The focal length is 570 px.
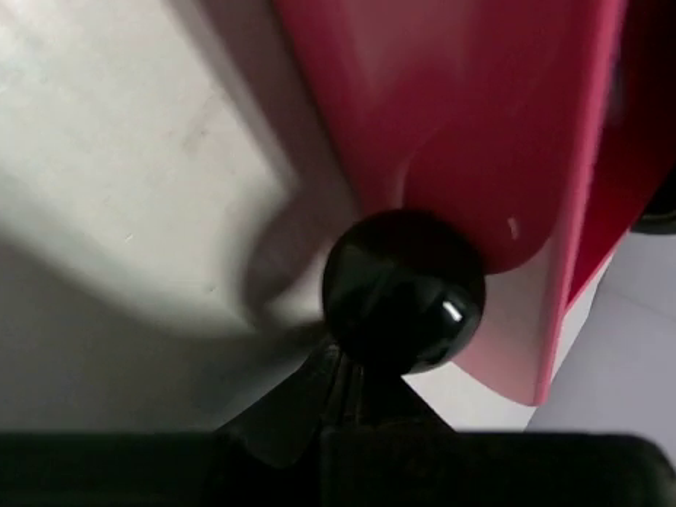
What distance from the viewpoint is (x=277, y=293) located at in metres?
0.120

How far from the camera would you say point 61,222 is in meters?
0.074

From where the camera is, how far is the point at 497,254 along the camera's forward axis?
0.097 meters

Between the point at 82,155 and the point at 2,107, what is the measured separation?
0.036 ft

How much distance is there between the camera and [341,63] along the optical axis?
3.32 inches

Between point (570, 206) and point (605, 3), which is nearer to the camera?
point (605, 3)

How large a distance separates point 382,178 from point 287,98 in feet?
0.072

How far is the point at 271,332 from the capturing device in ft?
0.410

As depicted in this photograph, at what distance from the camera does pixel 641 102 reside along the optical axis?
191mm

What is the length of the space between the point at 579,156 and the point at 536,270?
0.031m

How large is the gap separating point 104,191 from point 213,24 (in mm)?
27

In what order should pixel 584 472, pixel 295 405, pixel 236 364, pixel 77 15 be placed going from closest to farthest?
pixel 584 472
pixel 77 15
pixel 295 405
pixel 236 364

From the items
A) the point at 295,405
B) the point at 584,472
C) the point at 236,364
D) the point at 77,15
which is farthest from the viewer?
the point at 236,364

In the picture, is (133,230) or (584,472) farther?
(133,230)

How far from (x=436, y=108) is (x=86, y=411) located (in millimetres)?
70

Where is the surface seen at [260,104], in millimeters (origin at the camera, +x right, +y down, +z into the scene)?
(-12, -24, 93)

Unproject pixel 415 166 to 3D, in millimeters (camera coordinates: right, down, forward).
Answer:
(13, -14, 93)

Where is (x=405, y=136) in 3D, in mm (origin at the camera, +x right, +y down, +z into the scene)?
(10, -18, 88)

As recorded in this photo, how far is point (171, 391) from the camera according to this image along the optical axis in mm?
106

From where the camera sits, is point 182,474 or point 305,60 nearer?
point 182,474

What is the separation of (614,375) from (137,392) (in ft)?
2.623

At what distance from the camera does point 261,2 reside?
0.085 m

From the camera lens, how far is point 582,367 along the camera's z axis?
78.1 cm
